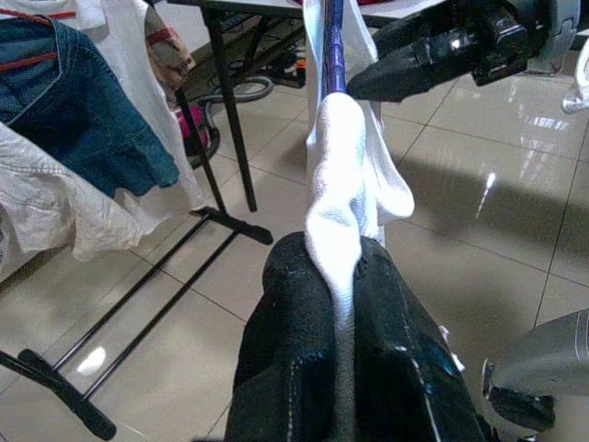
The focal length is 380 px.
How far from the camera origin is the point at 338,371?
63 mm

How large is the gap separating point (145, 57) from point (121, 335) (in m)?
0.706

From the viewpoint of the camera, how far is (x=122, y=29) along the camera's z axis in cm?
66.7

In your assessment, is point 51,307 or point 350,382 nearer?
point 350,382

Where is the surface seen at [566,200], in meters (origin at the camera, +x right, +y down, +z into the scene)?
(0.851, -0.088, 1.178)

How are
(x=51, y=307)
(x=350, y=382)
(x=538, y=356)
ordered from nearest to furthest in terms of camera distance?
1. (x=350, y=382)
2. (x=538, y=356)
3. (x=51, y=307)

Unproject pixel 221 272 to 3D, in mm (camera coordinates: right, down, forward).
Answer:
(-225, 132, 1100)

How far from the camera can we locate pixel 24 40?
1.936ft

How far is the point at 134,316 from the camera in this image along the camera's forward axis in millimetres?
1033

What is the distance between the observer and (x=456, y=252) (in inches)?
43.14

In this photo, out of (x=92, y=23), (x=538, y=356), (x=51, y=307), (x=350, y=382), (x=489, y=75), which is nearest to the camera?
(x=350, y=382)

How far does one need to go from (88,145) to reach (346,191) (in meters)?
0.780

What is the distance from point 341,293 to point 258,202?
122.5 cm

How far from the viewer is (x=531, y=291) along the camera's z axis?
39.03 inches

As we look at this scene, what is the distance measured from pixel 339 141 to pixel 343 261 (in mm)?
33

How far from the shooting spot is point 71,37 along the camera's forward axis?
584 millimetres

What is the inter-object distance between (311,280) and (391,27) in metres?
0.226

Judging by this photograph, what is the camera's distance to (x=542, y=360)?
472mm

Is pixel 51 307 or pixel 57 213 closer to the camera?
pixel 57 213

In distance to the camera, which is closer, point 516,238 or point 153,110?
point 153,110

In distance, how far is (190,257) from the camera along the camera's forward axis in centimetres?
114.3

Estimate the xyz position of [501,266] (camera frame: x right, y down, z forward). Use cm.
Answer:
(57.3, 11.0, 105.1)

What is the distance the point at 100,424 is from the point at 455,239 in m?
1.045
